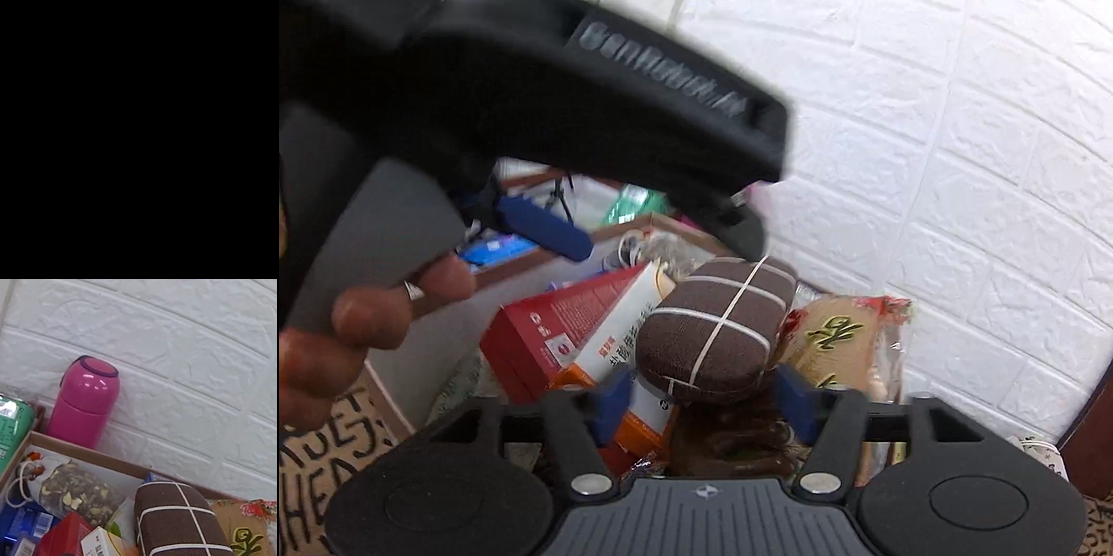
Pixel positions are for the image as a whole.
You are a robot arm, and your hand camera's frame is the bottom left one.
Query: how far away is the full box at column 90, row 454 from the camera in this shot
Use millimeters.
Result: Approximately 319 mm.
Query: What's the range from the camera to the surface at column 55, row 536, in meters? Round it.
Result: Approximately 0.22 m.
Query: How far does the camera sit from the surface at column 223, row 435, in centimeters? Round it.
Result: Approximately 41 cm.
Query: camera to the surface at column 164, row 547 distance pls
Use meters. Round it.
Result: Approximately 0.19 m.
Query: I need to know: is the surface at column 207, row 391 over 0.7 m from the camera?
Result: No.
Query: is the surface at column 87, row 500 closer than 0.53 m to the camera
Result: Yes.
